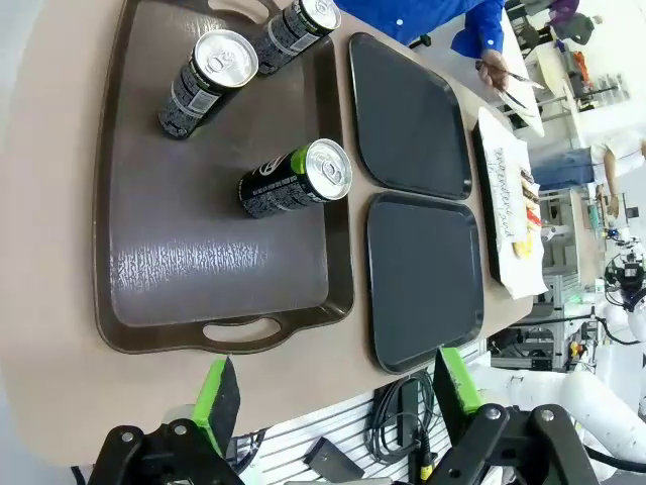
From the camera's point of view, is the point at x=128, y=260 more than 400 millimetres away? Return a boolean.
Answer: false
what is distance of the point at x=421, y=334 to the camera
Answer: 57.0 centimetres
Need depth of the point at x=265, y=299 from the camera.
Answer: 39.2 centimetres
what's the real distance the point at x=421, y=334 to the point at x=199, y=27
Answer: 54.5 centimetres
